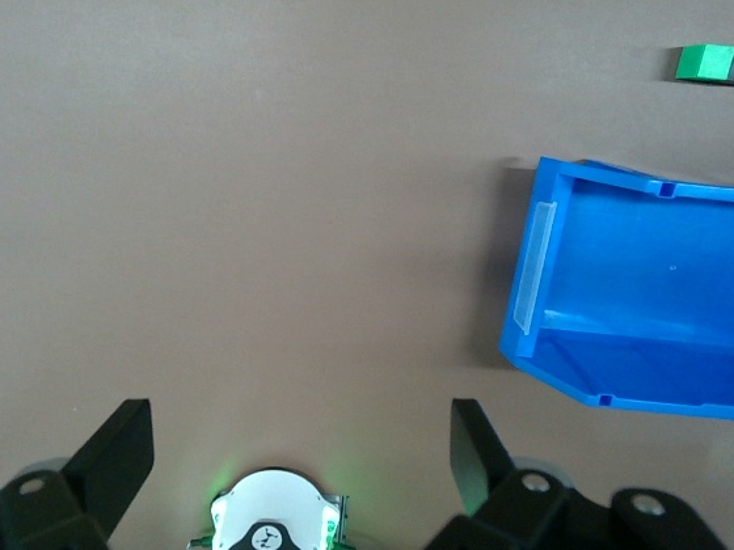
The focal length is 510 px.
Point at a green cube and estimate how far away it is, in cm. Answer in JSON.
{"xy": [705, 62], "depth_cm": 53.8}
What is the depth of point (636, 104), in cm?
58.6
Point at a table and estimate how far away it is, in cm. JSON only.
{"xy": [303, 439], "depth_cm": 72.0}
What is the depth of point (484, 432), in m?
0.127
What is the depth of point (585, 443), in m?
0.710
